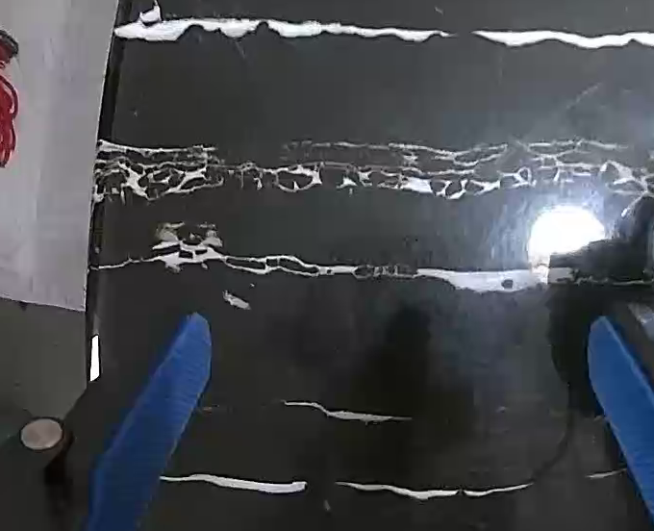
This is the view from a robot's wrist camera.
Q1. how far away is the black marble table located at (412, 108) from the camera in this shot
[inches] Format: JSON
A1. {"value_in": 8.8}

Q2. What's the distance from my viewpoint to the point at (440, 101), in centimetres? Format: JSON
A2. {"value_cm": 22.1}

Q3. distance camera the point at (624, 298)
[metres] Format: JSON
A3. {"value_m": 0.213}

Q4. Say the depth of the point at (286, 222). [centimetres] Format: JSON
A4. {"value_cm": 22.8}

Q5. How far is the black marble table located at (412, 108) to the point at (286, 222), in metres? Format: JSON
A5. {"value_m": 0.066}

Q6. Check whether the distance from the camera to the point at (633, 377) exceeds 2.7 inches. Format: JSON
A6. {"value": true}

